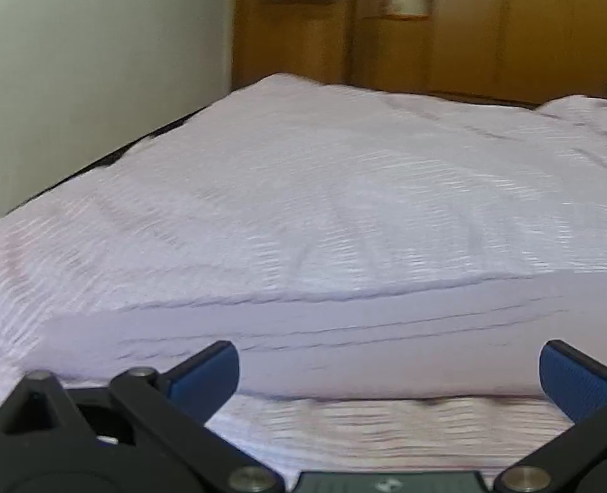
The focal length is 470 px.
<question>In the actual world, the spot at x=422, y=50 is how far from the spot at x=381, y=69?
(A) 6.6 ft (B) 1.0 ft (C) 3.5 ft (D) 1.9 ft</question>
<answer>(B)</answer>
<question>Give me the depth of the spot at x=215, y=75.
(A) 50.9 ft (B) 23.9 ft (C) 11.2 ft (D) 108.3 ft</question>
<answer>(C)</answer>
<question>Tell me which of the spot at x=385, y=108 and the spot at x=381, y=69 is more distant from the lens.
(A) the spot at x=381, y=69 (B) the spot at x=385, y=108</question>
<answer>(A)</answer>
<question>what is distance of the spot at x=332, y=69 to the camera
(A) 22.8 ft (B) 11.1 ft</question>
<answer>(B)</answer>
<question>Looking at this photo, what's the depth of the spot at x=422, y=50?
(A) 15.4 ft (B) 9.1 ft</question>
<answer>(B)</answer>
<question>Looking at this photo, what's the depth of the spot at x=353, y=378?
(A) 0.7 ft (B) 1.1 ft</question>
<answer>(B)</answer>
